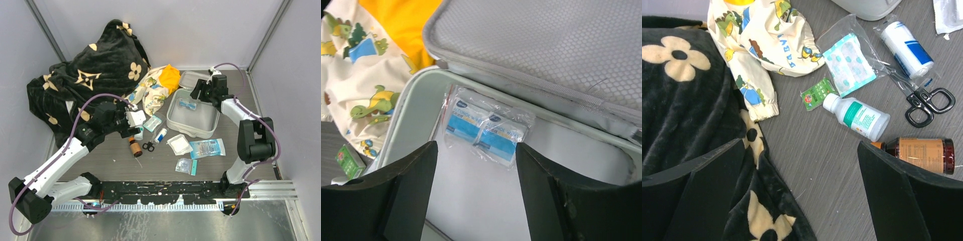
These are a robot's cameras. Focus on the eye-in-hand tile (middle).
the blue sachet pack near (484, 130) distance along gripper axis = 7 centimetres
